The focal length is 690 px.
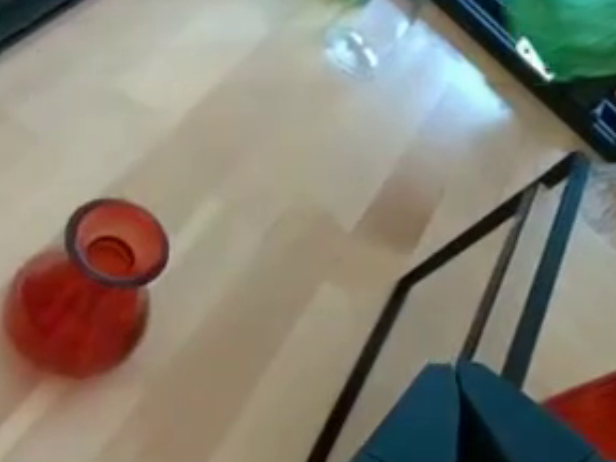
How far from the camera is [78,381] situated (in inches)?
14.65

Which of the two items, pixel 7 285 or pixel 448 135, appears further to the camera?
pixel 448 135

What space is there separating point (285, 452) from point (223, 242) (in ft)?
0.454

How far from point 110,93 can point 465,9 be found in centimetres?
39.3

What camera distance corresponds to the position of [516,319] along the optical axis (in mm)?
286

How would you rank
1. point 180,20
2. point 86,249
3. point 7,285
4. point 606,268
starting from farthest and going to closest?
point 180,20 → point 606,268 → point 7,285 → point 86,249

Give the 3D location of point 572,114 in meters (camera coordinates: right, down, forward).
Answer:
(0.281, -0.124, 0.716)

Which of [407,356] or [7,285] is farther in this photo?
[407,356]

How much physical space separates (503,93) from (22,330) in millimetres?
514

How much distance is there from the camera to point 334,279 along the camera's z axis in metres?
0.481

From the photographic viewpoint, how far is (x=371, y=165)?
0.552 m

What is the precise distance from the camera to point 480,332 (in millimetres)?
315

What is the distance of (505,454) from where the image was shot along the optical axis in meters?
0.071

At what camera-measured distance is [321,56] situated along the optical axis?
58.6cm

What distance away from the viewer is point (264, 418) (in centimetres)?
40.7

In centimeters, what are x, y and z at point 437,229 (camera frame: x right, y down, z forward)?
(10.5, 0.0, 55.3)

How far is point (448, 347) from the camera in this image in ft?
1.638

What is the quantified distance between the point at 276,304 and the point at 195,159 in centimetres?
11.3

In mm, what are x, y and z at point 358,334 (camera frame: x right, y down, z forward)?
(35, 71, 467)

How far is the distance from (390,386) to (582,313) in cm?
13.9

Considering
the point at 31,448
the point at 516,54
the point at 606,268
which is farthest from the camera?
the point at 516,54

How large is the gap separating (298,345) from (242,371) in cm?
4.3

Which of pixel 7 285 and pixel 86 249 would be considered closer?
pixel 86 249
